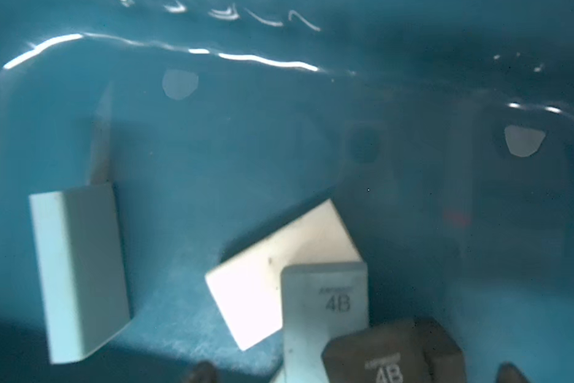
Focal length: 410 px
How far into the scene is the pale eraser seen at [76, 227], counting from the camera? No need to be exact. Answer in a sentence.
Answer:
Seen from the camera, the pale eraser seen at [76, 227] lies at a depth of 12 centimetres.
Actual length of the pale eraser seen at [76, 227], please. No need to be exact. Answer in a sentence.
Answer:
Based on the photo, the length of the pale eraser seen at [76, 227] is estimated at 5 centimetres.
